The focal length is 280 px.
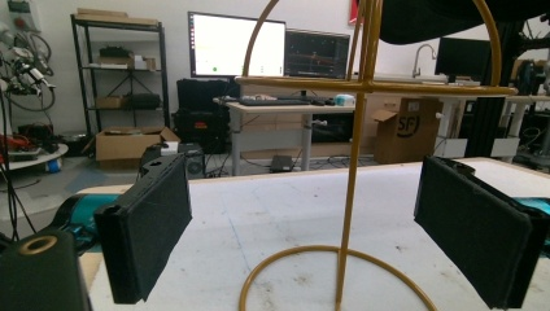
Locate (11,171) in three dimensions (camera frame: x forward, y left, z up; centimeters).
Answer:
(226.5, 214.2, -13.3)

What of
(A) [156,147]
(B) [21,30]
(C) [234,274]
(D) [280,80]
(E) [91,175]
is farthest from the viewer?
(B) [21,30]

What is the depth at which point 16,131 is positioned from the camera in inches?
101.41

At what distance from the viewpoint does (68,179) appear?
2.157 metres

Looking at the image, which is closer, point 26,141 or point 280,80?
point 280,80

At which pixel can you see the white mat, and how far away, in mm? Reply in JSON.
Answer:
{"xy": [271, 214], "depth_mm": 383}

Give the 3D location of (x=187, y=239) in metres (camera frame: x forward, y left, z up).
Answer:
(0.317, 0.099, -0.095)

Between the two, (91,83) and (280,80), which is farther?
(91,83)

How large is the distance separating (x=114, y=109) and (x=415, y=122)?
2.893 m

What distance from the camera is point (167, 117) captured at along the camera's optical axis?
9.782 feet

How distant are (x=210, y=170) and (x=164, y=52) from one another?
1249mm

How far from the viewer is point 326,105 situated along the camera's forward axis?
6.025 ft

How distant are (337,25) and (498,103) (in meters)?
2.294

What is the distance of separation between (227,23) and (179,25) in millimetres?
1491

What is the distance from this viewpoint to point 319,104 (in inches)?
70.62

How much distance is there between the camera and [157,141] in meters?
2.388

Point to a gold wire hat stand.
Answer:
(350, 193)

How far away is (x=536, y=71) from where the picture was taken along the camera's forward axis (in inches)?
101.48

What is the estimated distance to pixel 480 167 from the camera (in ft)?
2.087
